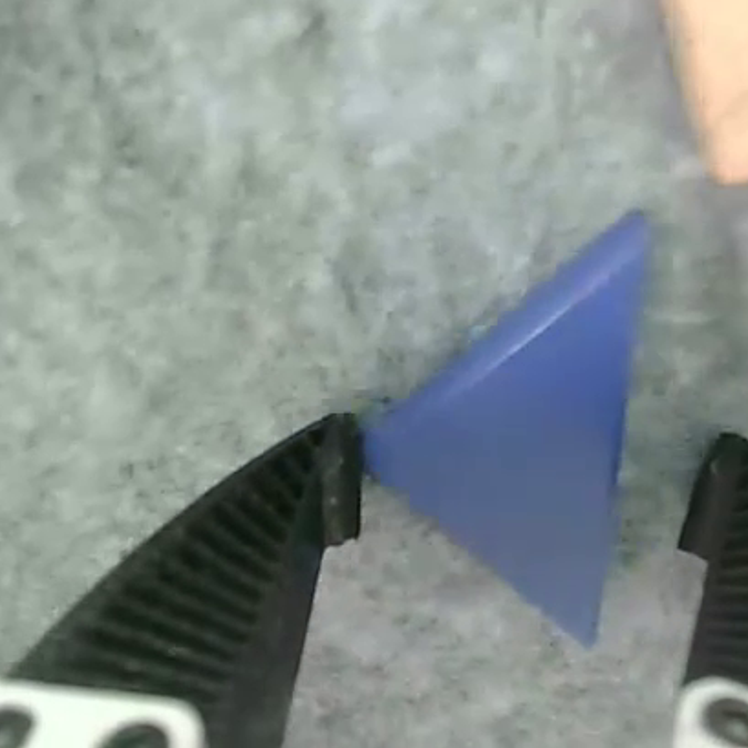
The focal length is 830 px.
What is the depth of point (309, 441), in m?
0.111
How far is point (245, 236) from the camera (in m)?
0.104
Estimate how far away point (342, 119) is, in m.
0.097
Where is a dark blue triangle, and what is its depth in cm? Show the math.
Pixel: (505, 448)
Edges: (399, 404), (622, 429)
Span in pixels = √((622 − 399)² + (429 − 404)²) = 224 px
True span ≈ 2.9 cm
Depth = focal length × true span / span in pixels = 830 × 2.9 / 224 = 10.7 cm
